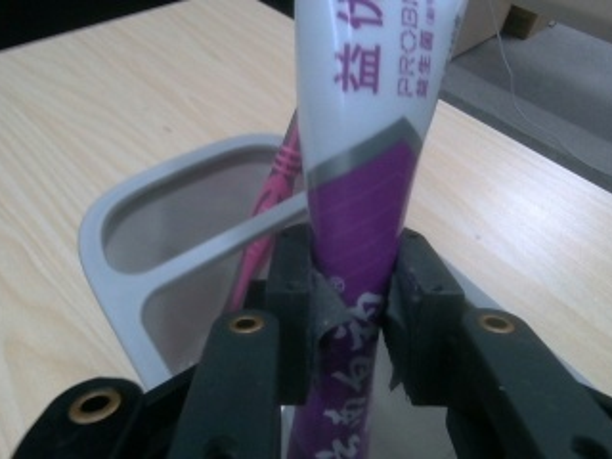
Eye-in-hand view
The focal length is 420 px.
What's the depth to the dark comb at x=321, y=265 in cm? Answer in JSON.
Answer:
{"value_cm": null}
Which would the camera see as farther away: point x=245, y=102 or point x=479, y=379? Answer in JSON.
Answer:
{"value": "point x=245, y=102"}
In this picture, how far from the camera is the purple-and-white toothpaste tube at x=362, y=173 in cm? Answer in JSON.
Answer:
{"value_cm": 8}
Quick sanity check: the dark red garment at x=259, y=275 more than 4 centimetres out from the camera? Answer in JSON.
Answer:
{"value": null}
